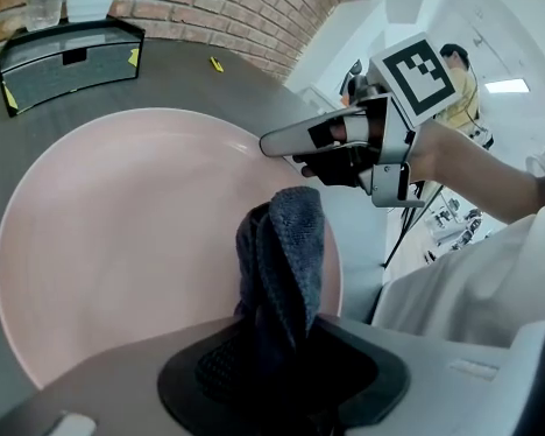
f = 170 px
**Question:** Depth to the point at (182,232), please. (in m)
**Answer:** 0.129 meters

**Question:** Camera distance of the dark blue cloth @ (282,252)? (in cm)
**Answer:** 9.4 centimeters

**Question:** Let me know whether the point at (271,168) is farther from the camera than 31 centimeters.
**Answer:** no

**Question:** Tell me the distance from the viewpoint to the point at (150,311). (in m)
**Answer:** 0.089 meters

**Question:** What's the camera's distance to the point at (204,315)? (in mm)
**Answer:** 104 millimeters

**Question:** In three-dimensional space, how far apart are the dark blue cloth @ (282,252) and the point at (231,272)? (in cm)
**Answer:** 5.5 centimeters

